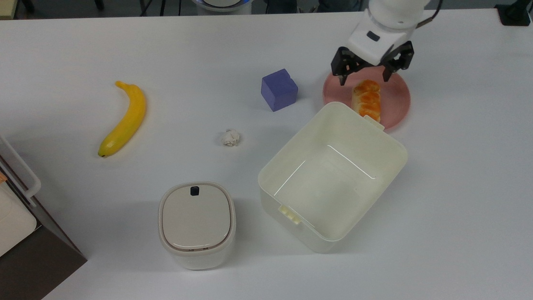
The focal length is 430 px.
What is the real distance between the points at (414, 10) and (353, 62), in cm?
19.9
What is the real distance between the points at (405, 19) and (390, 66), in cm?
17.2
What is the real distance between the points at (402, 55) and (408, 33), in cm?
11.7
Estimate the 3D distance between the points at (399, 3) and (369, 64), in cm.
18.7
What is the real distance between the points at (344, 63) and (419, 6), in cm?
19.6
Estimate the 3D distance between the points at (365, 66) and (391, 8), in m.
0.173
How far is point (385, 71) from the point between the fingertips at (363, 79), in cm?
4.8
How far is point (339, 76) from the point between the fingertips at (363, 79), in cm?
6.3
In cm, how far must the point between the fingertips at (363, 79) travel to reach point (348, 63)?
6.7
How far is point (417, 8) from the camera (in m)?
0.647
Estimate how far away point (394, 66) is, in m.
0.853
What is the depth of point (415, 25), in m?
0.700
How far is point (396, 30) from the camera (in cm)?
69.2
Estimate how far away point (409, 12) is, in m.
0.658
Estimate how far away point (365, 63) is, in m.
0.819
